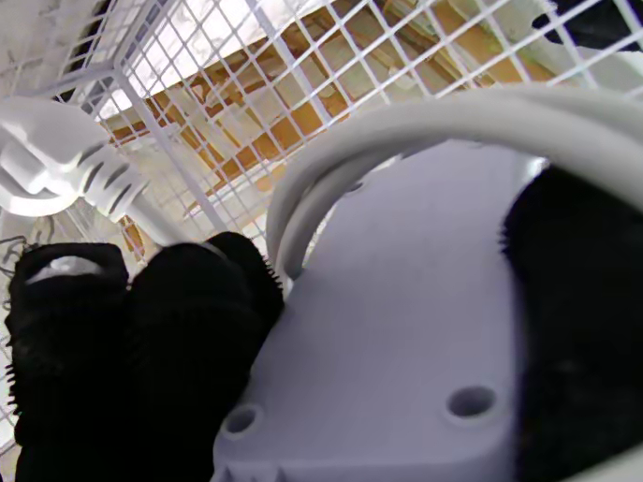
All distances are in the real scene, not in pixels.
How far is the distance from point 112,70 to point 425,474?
287 millimetres

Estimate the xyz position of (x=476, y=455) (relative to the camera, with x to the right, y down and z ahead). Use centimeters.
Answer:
(1.7, 2.4, 6.2)

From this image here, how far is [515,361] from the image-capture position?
69 millimetres

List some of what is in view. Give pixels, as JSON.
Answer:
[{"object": "pale grey power strip", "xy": [390, 351]}]

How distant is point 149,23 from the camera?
0.236 m

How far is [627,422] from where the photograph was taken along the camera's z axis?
6.0 centimetres

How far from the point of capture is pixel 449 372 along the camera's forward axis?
0.071 metres

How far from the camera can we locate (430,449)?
64mm

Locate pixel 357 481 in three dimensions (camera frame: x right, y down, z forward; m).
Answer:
(0.004, 0.031, 0.066)

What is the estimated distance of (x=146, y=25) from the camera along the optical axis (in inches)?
9.32

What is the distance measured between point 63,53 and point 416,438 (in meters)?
0.281

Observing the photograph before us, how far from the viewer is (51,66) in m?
0.269

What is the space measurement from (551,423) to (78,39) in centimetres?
28.6

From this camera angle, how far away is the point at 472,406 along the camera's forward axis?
0.069 m
